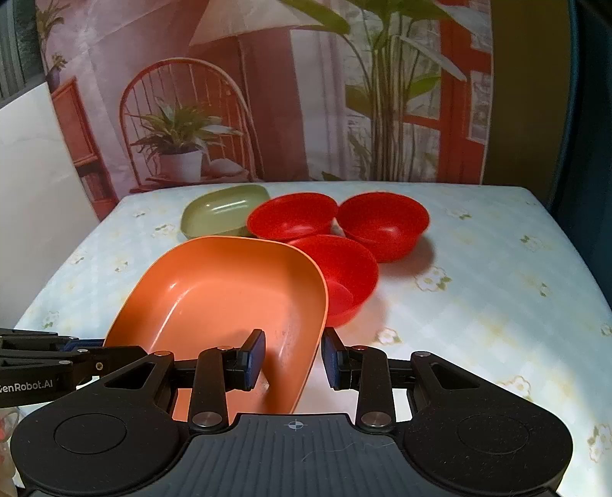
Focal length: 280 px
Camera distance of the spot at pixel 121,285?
Depth: 36.9 cm.
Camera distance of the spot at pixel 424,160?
Depth: 54.7 cm.
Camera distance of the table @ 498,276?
Depth: 30.6 cm.
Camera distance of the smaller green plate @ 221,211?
Depth: 49.9 cm.
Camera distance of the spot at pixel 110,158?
Depth: 72.5 cm.
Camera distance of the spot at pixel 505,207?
Depth: 43.5 cm.
